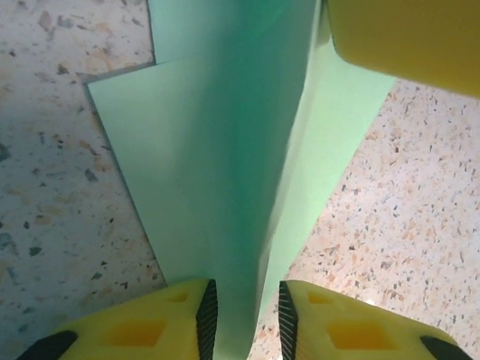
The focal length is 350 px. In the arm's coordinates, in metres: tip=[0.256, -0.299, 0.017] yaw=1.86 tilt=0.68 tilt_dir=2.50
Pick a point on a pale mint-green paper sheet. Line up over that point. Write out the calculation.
Pale mint-green paper sheet: pixel (236, 135)
Where the gripper would land: (233, 285)
Error right in the image ≈ 0.000 m
Error up in the image ≈ 0.043 m
Image right, in the arm's axes = (cos(yaw), sin(yaw)) = (cos(1.86), sin(1.86)) = (-0.285, 0.958)
Image up, in the arm's axes = (-sin(yaw), cos(yaw)) = (-0.958, -0.285)
Move = error right · image right + error up · image up = 0.000 · (-0.285, 0.958) + 0.043 · (-0.958, -0.285) = (-0.041, -0.012) m
Target = tip + move = (0.256, -0.299) + (-0.041, -0.012) = (0.215, -0.311) m
Length of the move = √((-0.041)² + (-0.012)²) = 0.043 m
Lined up before the move (within 0.02 m)? 0.043 ≥ 0.02, so no
